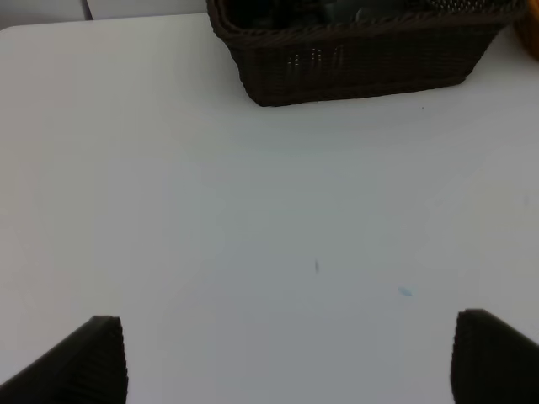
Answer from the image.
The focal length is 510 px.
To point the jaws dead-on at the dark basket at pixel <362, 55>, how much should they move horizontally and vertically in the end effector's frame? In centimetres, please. 8.3 centimetres to the right and 1.6 centimetres up
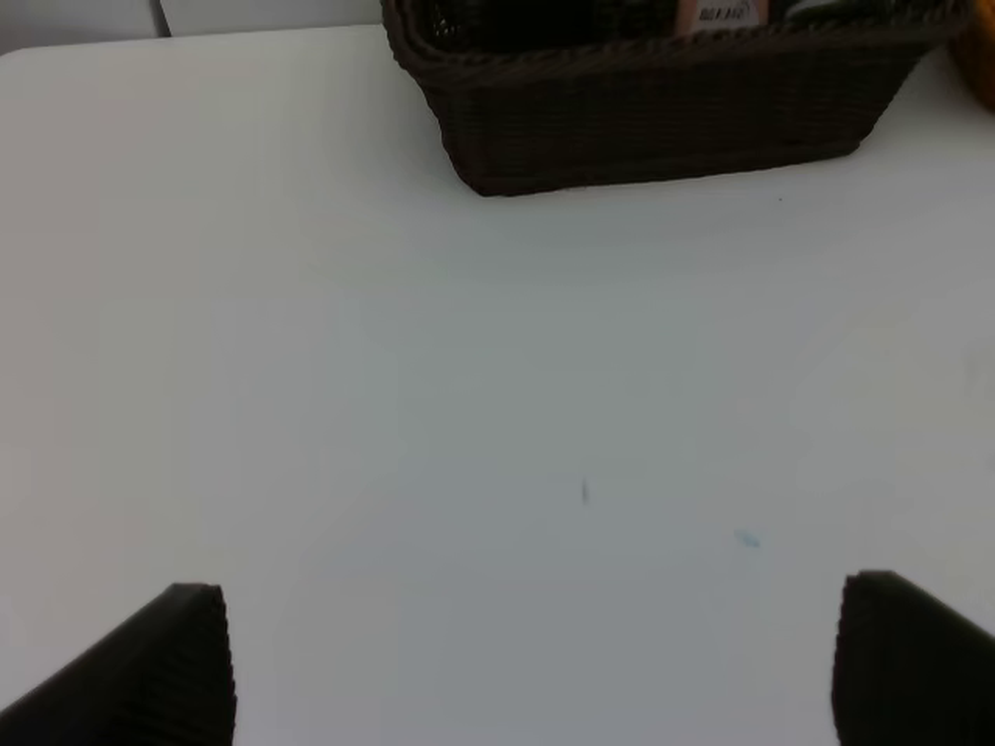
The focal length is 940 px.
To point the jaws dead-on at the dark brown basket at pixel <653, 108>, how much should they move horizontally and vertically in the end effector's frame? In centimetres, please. 7.5 centimetres to the right and 1.3 centimetres up
